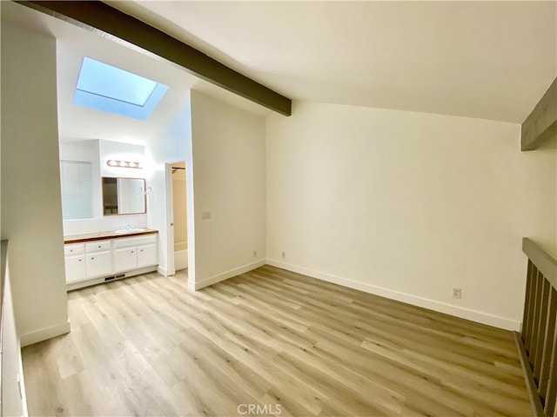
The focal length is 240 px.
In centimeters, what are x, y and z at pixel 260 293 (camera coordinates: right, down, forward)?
(-26, 125, 352)

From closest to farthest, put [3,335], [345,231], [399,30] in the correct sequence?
[3,335]
[399,30]
[345,231]

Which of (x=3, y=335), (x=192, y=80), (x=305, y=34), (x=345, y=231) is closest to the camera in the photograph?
(x=3, y=335)

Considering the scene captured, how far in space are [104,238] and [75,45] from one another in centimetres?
263

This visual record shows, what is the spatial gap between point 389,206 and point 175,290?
3.39 metres

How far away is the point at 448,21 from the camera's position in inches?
47.8

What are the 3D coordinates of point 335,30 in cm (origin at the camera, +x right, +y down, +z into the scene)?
(38, -118, 158)

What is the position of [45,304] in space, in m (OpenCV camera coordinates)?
(-2.37, 0.98, 2.42)

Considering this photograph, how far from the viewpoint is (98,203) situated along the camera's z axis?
424cm

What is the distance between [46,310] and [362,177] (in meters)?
4.06

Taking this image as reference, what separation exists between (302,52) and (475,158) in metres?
2.28

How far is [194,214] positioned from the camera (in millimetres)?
3547

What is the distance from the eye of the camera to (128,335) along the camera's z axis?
2508mm

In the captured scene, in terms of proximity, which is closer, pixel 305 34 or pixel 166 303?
pixel 305 34

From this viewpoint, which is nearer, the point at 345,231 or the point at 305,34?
the point at 305,34

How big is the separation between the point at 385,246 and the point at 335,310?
1155 mm

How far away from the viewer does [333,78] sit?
251 cm

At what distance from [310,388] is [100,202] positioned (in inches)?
174

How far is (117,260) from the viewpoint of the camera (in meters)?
3.94

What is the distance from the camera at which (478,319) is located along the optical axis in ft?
9.03

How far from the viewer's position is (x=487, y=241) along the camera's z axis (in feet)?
8.80

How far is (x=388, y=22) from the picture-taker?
1.34 meters

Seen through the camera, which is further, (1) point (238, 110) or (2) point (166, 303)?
(1) point (238, 110)
